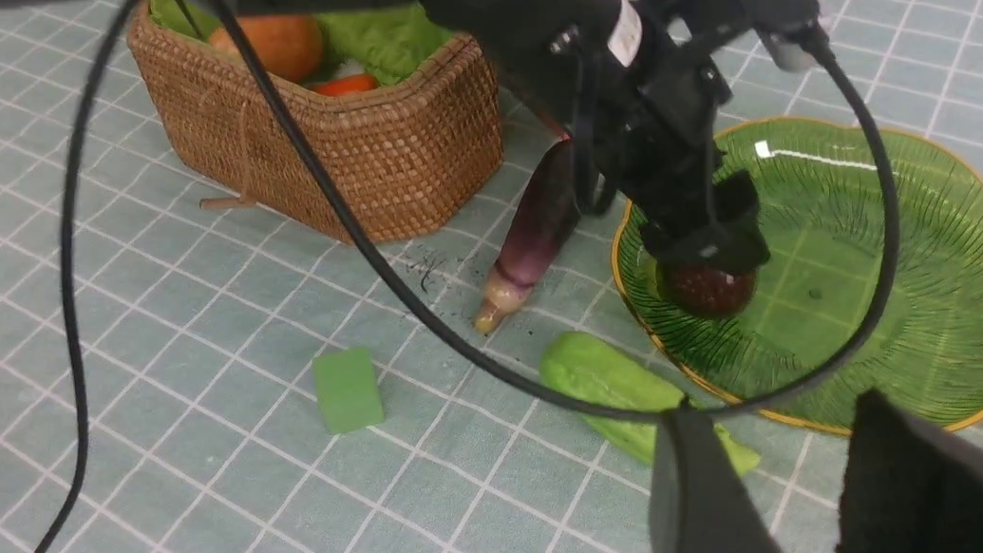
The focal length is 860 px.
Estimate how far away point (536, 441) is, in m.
0.502
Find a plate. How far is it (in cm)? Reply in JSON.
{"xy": [944, 355], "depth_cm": 50.5}
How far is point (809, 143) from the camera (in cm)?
59.0
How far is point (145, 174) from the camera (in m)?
0.709
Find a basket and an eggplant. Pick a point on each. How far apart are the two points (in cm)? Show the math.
Basket: at (405, 137), depth ~ 54.9 cm
Eggplant: at (548, 216), depth ~ 57.6 cm
Difference in the image plane ~ 10.7 cm
Depth difference = 57.6 - 54.9 = 2.7 cm
Distance = sqrt(difference in the image plane**2 + depth difference**2) = sqrt(10.7**2 + 2.7**2) = 11.0 cm
